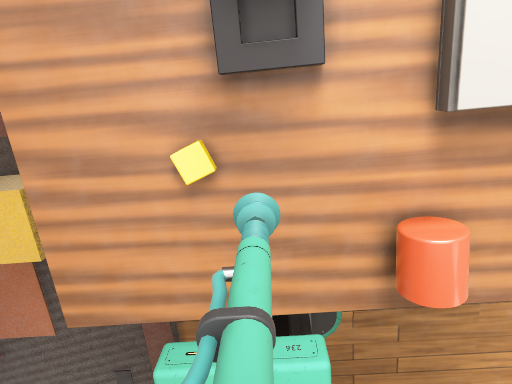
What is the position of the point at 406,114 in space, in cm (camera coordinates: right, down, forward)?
(21.3, -11.0, 47.1)

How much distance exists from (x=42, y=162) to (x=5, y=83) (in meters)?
0.119

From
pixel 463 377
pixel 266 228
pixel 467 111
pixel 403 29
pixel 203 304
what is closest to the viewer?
pixel 266 228

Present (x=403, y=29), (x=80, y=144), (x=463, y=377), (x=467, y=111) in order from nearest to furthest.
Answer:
(x=403, y=29), (x=467, y=111), (x=80, y=144), (x=463, y=377)

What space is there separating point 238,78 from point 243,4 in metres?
0.091

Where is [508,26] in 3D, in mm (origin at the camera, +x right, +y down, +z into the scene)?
(300, -197, 395)

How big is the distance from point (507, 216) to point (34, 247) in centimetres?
126.6

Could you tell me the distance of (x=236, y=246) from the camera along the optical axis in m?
0.540

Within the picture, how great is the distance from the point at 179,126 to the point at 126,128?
0.079m

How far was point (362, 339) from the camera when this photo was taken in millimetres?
1522

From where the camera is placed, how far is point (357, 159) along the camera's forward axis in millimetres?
492

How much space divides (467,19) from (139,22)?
0.411 metres

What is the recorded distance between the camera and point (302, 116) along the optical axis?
1.563 ft

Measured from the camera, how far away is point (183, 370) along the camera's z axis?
56.5cm

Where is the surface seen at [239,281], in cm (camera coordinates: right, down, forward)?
(-0.7, 3.7, 13.7)

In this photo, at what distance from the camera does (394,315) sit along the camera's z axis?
148.0 cm

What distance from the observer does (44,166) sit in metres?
0.509

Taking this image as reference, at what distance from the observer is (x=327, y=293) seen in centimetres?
56.1

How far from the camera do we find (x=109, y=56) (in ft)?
1.509

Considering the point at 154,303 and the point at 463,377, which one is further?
the point at 463,377

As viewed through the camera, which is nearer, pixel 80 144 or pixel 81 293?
pixel 80 144

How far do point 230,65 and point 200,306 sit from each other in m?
0.395
